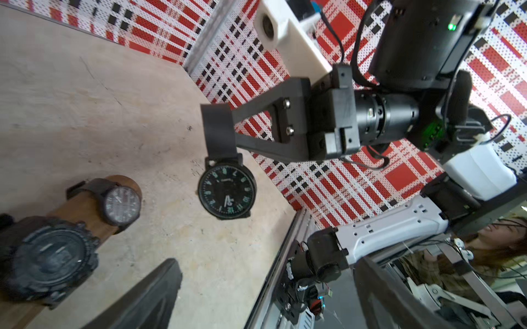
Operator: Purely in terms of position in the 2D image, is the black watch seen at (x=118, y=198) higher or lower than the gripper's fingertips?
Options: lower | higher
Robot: higher
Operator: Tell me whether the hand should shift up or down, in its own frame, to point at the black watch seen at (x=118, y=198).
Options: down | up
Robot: down
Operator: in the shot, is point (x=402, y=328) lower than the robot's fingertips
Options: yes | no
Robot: yes
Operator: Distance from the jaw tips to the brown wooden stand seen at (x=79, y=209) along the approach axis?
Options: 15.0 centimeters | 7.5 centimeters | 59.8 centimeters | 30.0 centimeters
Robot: 7.5 centimeters
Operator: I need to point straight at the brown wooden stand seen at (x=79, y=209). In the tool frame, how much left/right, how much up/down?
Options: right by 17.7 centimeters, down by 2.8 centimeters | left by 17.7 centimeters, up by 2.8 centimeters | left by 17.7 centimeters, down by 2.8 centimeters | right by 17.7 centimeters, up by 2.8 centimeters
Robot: left by 17.7 centimeters, down by 2.8 centimeters
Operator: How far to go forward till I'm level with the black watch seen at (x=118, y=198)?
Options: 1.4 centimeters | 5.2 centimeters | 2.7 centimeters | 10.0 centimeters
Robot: 10.0 centimeters
